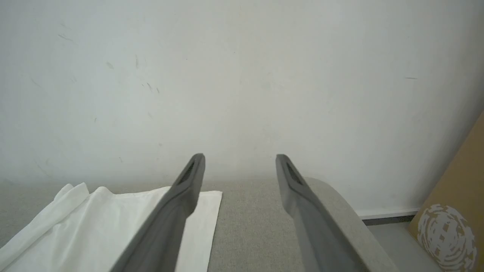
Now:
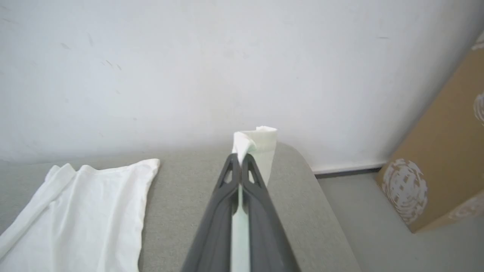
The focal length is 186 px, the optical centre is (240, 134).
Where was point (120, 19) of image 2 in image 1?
[170, 45]
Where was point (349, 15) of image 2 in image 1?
[379, 55]
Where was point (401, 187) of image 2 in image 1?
[441, 237]
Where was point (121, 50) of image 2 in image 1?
[164, 73]
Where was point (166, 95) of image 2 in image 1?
[197, 120]
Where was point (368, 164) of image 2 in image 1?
[400, 211]
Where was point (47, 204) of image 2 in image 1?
[51, 227]
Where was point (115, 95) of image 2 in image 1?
[146, 117]
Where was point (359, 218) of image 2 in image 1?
out of view
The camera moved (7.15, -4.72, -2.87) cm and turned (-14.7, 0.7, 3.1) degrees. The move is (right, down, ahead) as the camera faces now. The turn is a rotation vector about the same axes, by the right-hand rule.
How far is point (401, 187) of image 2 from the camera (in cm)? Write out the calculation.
In image 1: (441, 237)
Lens distortion: too large to triangulate
Depth ~ 64.9 cm
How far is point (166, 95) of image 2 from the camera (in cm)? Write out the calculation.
In image 1: (197, 120)
Lens distortion: small
Without the rotation = (197, 120) rotated by (14.7, -0.7, -3.1) degrees = (190, 72)
Disparity in x = 190 - 166 = 24 px
Pixels from centre = 190 - 240 = -50 px
Depth = (focal length * move right - pixels from centre * move ahead) / disparity = (186 * 7.15 - (-50) * (-2.87)) / 24 = (1329.9 - 143.5) / 24 = 1186.4 / 24 = 49.4 cm
